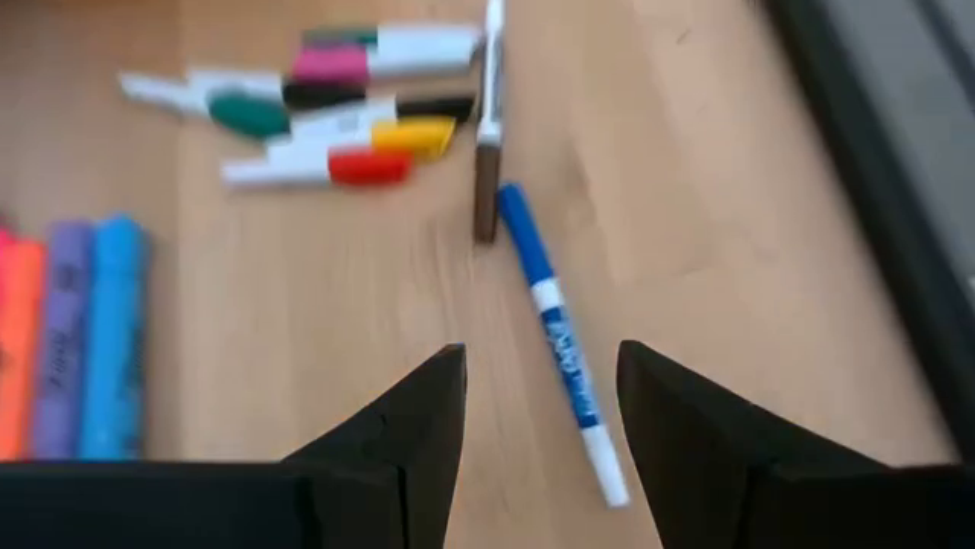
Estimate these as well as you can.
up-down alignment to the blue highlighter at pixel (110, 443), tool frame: down 67 mm
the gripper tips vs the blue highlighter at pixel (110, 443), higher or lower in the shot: higher
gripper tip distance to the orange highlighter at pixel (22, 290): 223 mm
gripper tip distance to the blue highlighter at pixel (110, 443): 177 mm
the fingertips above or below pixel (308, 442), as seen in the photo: above
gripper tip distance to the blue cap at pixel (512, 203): 120 mm
